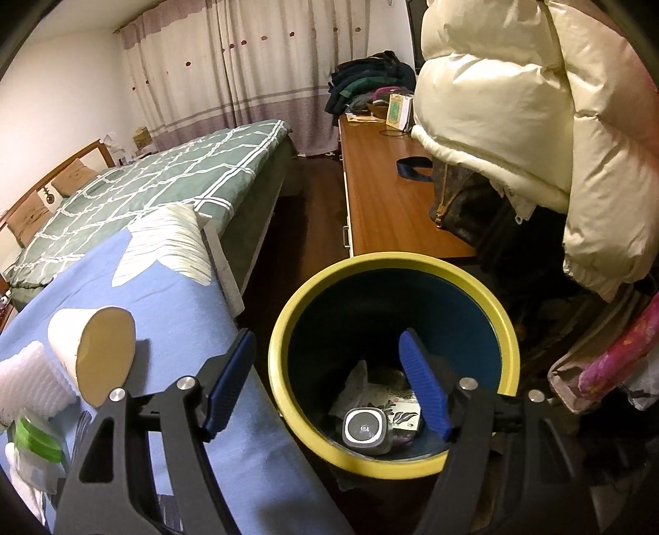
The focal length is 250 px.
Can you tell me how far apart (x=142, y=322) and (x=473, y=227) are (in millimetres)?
556

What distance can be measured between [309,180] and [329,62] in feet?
4.337

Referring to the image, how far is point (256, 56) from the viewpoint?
1831mm

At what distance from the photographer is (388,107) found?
1.276m

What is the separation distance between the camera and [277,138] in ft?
4.736

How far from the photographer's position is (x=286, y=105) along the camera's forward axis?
219.1 centimetres

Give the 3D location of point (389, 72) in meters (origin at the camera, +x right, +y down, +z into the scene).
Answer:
(0.498, -1.565, 1.515)

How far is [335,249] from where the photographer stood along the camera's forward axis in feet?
5.066

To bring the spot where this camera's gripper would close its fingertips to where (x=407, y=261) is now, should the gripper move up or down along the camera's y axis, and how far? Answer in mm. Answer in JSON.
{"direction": "up", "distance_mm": 45}

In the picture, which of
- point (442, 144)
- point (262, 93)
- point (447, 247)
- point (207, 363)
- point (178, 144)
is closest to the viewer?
point (207, 363)

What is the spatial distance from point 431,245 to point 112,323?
20.56 inches

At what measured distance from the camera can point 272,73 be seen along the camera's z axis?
77.59 inches

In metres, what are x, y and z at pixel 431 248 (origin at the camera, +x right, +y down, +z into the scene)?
(0.211, -0.043, 0.479)

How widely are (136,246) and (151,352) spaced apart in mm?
165

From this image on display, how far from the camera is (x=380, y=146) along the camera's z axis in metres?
0.991

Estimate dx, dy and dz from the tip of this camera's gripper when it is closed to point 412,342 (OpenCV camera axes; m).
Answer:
(0.035, -0.005, -0.029)

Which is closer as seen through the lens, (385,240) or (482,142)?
(482,142)

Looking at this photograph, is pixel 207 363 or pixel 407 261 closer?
pixel 207 363

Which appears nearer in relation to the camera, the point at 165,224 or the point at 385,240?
the point at 165,224

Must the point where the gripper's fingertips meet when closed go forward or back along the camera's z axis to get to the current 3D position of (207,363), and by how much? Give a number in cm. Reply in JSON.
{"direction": "back", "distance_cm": 4.5}

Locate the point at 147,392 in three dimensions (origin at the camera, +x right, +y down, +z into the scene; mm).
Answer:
(-133, 92, 137)

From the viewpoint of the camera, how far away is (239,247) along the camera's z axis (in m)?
0.924

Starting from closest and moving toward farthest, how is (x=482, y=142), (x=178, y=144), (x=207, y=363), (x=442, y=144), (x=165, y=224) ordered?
(x=207, y=363)
(x=482, y=142)
(x=442, y=144)
(x=165, y=224)
(x=178, y=144)

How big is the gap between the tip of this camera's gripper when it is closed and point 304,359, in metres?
0.154

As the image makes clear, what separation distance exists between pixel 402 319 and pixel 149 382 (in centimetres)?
30.2

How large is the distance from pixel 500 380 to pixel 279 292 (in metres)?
1.235

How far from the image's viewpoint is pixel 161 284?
21.3cm
